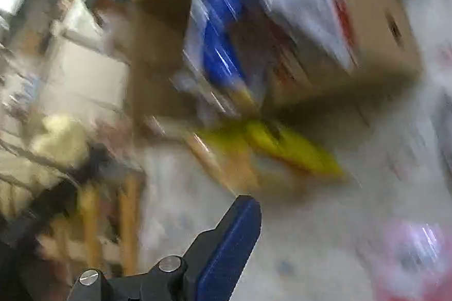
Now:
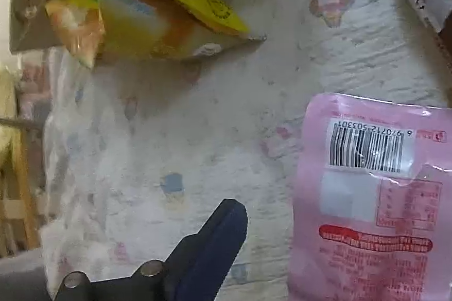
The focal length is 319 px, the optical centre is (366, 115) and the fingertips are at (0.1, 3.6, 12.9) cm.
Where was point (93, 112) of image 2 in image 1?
[208, 204]
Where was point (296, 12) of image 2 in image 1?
[377, 165]
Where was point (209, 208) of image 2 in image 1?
[316, 287]
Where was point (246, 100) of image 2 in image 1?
[344, 219]
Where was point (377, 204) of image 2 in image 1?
[424, 287]
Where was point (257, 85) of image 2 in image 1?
[351, 210]
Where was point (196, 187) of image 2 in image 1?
[307, 273]
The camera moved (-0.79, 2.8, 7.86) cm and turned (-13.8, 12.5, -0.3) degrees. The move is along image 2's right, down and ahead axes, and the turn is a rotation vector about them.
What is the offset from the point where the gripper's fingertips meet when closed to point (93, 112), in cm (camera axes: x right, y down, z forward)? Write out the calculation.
In image 1: (208, 204)
Lens distortion: too large to triangulate
Estimated depth ≈ 18.8 cm
Right of the camera ≈ -22.2 cm
Down from the camera ≈ -0.2 cm
From the fingertips = (right, down, depth) - fingertips = (-22.2, -0.2, 18.8) - (0.1, 3.6, 12.9) = (-22.3, -3.8, 5.9) cm
If I closed now, would that point be between the fingertips? no
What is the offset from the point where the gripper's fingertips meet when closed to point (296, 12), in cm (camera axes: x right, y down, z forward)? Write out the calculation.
In image 1: (377, 165)
Lens distortion: too large to triangulate
Estimated depth ≈ 13.4 cm
Right of the camera ≈ -3.1 cm
Down from the camera ≈ -4.6 cm
From the fingertips = (right, down, depth) - fingertips = (-3.1, -4.6, 13.4) - (0.1, 3.6, 12.9) = (-3.2, -8.2, 0.5) cm
If I closed now, would that point be between the fingertips? no
